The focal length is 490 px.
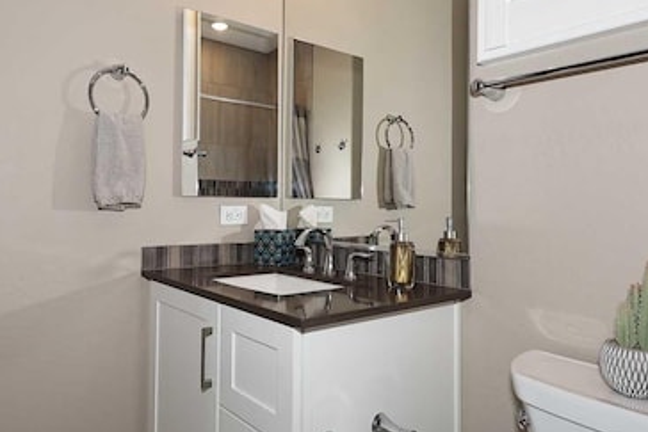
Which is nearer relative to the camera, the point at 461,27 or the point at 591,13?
the point at 591,13

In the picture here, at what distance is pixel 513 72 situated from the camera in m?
1.27

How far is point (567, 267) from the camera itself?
1173mm

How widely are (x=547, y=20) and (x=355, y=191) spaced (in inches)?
32.3

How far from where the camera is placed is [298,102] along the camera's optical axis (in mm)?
2057

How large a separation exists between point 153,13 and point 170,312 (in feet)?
3.45

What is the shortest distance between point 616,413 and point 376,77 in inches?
47.2

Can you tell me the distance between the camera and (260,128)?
202 cm

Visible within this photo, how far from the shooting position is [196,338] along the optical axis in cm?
137

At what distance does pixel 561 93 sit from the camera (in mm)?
1172

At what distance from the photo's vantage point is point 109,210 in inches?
62.4

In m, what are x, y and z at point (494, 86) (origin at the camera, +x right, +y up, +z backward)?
(0.42, 0.33, -1.25)

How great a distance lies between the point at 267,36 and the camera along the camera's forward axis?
6.60ft

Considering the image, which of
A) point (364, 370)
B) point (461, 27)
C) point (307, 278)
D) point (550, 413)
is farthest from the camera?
point (307, 278)

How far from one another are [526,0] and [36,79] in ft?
4.62

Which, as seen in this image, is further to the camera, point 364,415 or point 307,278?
point 307,278

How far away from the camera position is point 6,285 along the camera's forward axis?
1.41 meters

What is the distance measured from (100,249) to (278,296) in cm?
70

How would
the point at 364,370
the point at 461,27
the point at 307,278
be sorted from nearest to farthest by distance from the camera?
the point at 364,370
the point at 461,27
the point at 307,278

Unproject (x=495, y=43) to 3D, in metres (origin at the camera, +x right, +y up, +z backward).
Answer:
(0.43, 0.44, -1.26)

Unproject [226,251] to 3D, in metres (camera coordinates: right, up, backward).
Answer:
(-0.39, -0.14, -1.90)

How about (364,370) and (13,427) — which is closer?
(364,370)

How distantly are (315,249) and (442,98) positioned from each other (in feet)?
2.35
